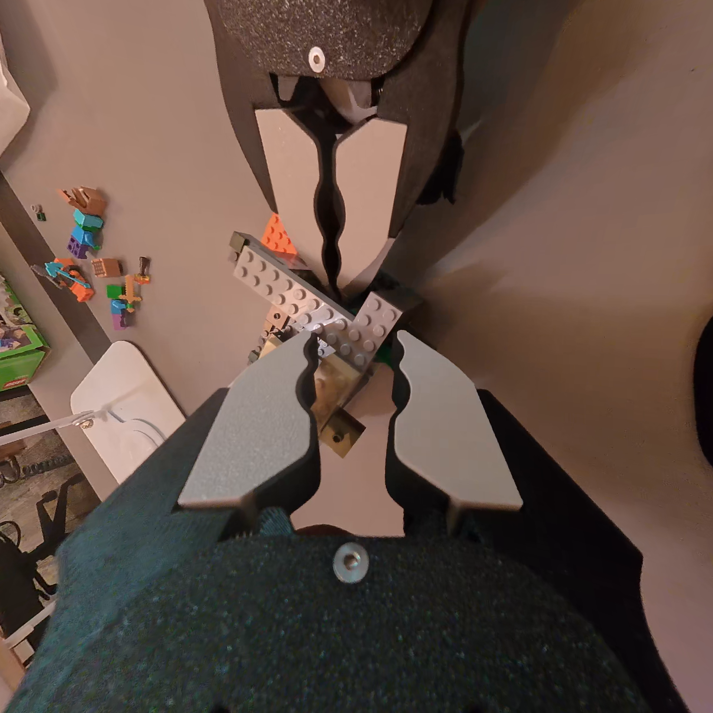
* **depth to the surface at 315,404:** 13.4 cm
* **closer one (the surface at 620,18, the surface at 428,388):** the surface at 428,388
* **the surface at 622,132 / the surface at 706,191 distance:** 4.9 cm
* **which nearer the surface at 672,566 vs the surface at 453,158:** the surface at 453,158
